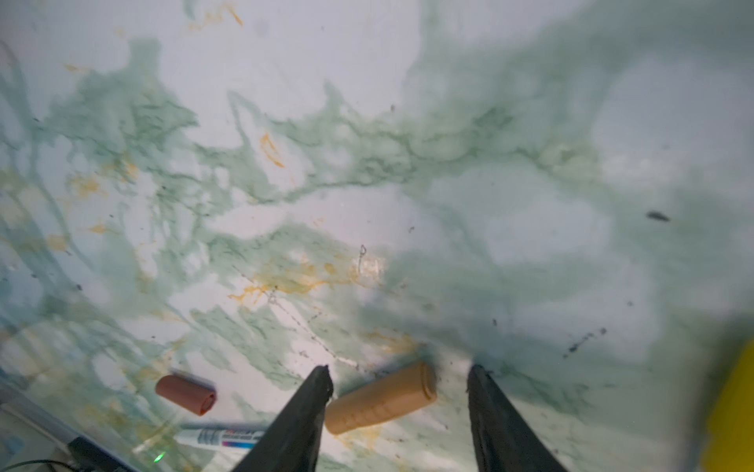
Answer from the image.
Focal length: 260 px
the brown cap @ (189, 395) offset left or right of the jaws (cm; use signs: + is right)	-12.5
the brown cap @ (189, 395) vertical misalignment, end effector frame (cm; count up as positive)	-6.8
